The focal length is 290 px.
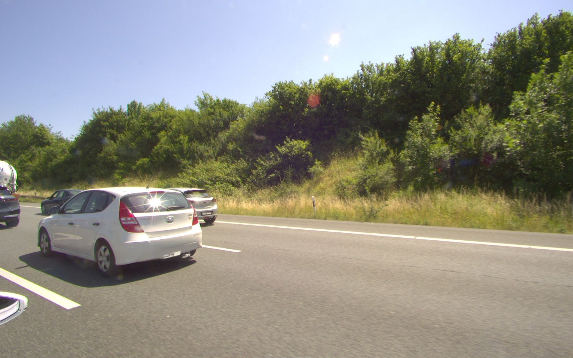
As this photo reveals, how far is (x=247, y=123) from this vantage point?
28299mm

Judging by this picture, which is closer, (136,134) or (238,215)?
(238,215)

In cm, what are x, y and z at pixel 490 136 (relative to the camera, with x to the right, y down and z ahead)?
(1047, -239, 1509)

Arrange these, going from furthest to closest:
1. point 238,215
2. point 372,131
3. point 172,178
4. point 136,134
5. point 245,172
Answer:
point 136,134
point 172,178
point 245,172
point 372,131
point 238,215

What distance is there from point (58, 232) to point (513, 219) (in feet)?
43.7

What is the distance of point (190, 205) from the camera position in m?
5.71

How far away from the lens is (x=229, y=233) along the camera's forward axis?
945 cm

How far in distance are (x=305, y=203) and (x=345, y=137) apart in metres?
11.4

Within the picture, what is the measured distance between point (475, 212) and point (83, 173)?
4572cm

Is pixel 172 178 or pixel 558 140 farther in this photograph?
pixel 172 178

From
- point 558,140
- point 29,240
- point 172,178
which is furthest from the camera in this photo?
point 172,178

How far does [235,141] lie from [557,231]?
88.2 feet

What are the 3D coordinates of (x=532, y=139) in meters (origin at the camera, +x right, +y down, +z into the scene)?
(10.28, -1.82, 12.24)

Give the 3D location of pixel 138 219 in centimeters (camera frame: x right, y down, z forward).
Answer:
(-242, 55, 479)

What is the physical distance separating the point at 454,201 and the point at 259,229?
28.3 ft

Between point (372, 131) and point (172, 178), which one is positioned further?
point (172, 178)

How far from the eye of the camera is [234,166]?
25162 mm

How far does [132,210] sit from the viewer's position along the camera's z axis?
4.90 meters

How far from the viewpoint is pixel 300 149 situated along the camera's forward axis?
71.9 feet

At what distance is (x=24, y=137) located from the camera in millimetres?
57481

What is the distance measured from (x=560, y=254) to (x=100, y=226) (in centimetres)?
920

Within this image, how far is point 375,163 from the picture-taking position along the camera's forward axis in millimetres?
18618

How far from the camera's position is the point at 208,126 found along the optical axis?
33627 mm
